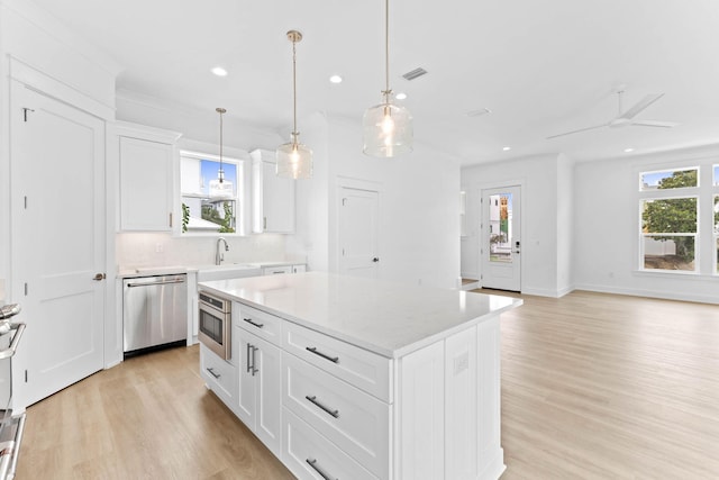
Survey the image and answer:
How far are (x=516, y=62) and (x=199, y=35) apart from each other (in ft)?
9.45

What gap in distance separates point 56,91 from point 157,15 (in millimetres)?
1051

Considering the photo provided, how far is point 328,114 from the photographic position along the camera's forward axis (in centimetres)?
444

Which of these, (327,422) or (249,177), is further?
(249,177)

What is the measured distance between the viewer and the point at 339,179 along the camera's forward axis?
15.3 ft

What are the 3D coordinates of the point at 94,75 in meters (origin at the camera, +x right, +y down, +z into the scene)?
(-2.44, -1.51, 3.02)

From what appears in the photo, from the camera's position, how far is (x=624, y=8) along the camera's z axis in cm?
239

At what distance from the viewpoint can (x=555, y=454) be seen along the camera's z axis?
1.93 metres

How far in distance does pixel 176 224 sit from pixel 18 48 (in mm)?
2052

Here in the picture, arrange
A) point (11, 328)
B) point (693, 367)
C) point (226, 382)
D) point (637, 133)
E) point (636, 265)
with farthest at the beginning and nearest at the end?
1. point (636, 265)
2. point (637, 133)
3. point (693, 367)
4. point (226, 382)
5. point (11, 328)

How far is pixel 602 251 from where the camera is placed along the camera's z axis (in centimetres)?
726

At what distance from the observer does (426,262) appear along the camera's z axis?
20.2 ft

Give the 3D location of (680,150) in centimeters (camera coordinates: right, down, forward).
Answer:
(624, -175, 639)

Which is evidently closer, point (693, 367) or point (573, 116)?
point (693, 367)

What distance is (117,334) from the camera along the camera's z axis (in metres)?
3.30

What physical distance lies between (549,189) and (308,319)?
6.89 metres

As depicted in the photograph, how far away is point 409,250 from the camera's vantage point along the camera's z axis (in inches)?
230

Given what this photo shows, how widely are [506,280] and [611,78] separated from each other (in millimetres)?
4944

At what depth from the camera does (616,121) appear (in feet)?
12.8

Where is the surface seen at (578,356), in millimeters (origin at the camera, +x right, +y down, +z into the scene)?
(2306, 1233, 3465)

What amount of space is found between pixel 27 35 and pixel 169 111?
177cm

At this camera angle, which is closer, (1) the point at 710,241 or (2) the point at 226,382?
(2) the point at 226,382

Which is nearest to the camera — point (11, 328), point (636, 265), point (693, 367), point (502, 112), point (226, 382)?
point (11, 328)
